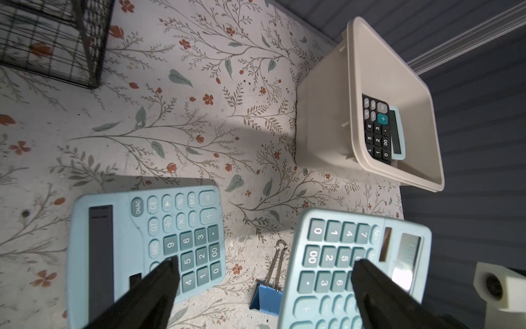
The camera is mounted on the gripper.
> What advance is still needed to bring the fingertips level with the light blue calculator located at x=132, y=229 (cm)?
roughly 7.6 cm
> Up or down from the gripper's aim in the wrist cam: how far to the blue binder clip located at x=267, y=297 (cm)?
down by 19.0 cm
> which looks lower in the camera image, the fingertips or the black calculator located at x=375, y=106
the fingertips
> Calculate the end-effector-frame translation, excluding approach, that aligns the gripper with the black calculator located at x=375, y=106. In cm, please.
right by 20.4 cm / up by 2.5 cm
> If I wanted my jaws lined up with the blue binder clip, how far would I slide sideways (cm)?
right by 0.7 cm
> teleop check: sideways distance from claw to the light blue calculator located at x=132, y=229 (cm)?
left by 13.2 cm
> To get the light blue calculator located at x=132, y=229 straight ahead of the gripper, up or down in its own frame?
down
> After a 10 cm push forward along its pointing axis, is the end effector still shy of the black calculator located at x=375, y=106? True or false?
true
